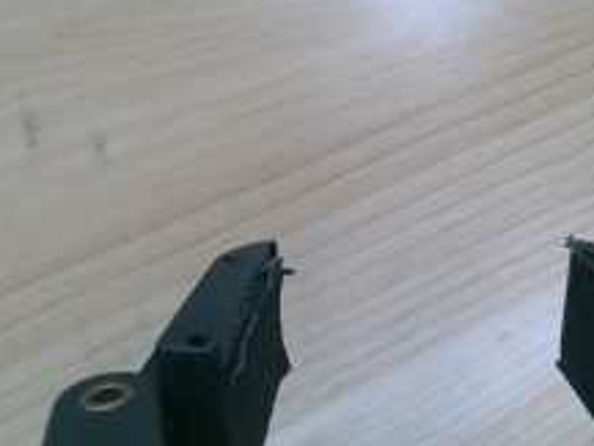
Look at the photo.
Please compute the straight-line distance between the spot at pixel column 251, row 422 and the spot at pixel column 136, row 37. (Unit: mm) No need to be exact. Leave out the unit. 197
Need the closer of the spot at pixel column 518, row 9 and the spot at pixel column 251, row 422 to the camera. spot at pixel column 251, row 422
What's the 3D distance the spot at pixel column 48, row 61 to the spot at pixel column 518, row 9 (mm)? No need to be exact. Leave out the unit. 185
distance from camera to the spot at pixel column 499, row 136 (mm)? No need to be exact. Leave out the unit. 202
How far off is the spot at pixel column 221, row 117 from whoever took this picture (mm)? No need to be exact. Leave out the unit. 217
What depth does the camera see the spot at pixel column 48, row 61 at (mm)? No need to be exact. Leave out the unit. 240
Depth of the spot at pixel column 136, row 37 from the viewer (mm)? No need to be exact. Leave out the unit. 243
